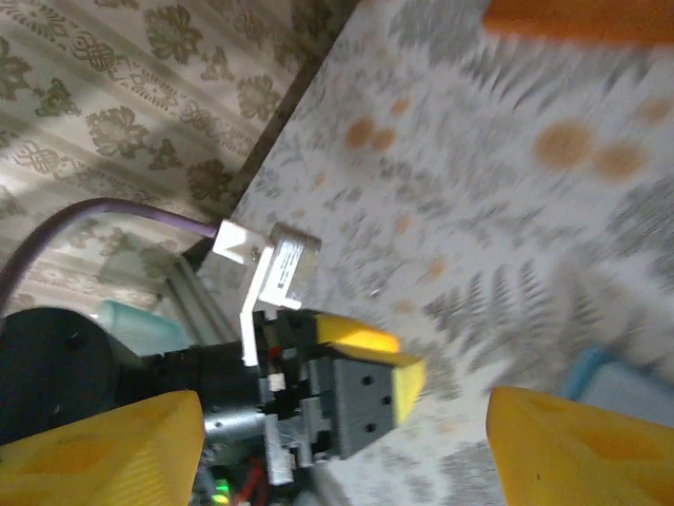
(1) Quick one: depth of the spot at (214,434)?
Solution: 21.8 centimetres.
(2) What depth would a depth sensor at the camera report for the spot at (321,393)?
Solution: 21.5 centimetres.
(3) how far the spot at (449,378) from the spot at (86,289)
Solution: 52.7 centimetres.
(4) How far away does the spot at (86,289) sit from the point where this was shot?
Solution: 58.5 centimetres.
(5) Depth difference? the spot at (98,272) vs. the spot at (530,76).
Solution: 24.4 centimetres.
(6) How far back from the lens is the spot at (449,378)?
Solution: 30.4 centimetres.
(7) What distance is the spot at (259,75) from the camera at?
Solution: 58.9 centimetres.
